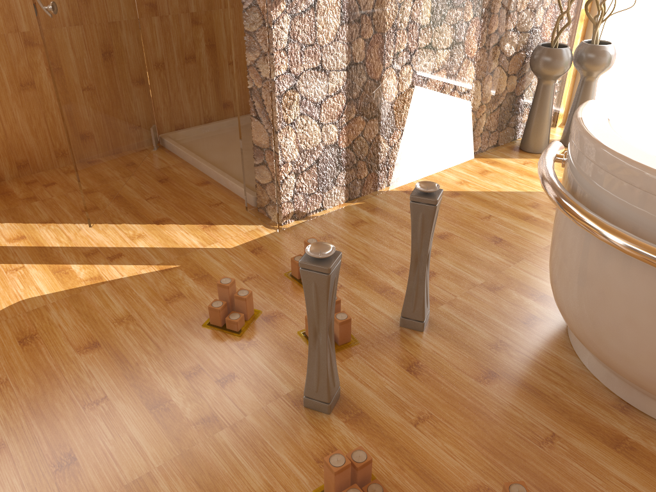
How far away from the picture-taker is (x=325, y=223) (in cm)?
237

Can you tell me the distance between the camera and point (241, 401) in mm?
1527

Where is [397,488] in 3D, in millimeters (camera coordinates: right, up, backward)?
(159, -554, -1298)

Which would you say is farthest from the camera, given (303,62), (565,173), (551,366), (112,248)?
(112,248)

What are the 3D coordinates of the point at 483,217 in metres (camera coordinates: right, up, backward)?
(0.66, 0.12, -2.42)

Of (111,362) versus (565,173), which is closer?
(565,173)

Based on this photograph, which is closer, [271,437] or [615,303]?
[615,303]

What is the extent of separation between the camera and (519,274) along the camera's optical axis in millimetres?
2044

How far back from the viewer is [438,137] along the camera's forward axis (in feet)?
8.92

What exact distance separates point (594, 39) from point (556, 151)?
1.68 metres

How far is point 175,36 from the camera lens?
299cm

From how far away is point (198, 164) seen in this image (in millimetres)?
2838

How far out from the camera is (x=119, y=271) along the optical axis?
2.07 m

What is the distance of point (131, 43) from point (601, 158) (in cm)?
227

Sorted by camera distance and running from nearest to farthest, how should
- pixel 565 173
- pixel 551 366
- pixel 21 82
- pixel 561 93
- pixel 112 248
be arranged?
1. pixel 565 173
2. pixel 551 366
3. pixel 112 248
4. pixel 21 82
5. pixel 561 93

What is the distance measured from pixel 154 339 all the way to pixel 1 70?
1.64 meters

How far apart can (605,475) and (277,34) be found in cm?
162

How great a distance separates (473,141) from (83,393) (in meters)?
2.18

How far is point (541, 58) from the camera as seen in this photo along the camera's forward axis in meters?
2.78

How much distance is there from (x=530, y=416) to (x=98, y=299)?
1401 mm

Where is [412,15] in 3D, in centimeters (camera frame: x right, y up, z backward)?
(34, 93, -230)

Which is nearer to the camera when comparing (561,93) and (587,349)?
(587,349)

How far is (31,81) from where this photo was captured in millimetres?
2650
